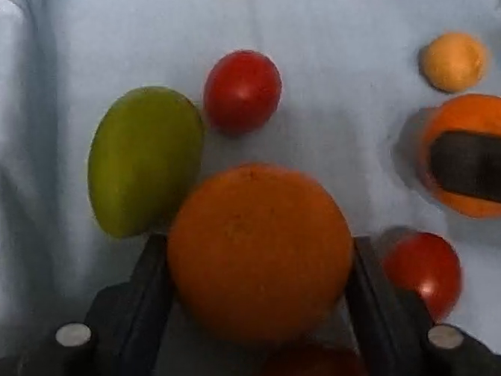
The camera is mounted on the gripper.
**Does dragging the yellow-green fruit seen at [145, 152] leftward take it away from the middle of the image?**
yes

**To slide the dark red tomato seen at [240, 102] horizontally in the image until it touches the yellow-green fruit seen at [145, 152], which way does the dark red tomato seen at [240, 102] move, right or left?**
left

